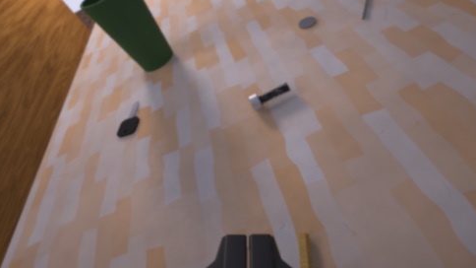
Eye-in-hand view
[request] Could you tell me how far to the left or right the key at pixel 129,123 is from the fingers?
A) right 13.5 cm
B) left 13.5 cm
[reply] B
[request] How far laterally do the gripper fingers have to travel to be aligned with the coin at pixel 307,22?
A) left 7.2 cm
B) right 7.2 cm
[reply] B
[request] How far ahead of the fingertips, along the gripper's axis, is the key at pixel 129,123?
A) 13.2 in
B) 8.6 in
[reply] B
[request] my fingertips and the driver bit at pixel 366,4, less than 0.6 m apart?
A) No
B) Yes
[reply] B
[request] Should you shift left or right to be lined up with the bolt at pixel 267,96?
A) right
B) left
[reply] A
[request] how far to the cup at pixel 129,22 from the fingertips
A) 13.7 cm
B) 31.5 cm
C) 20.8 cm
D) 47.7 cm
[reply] B
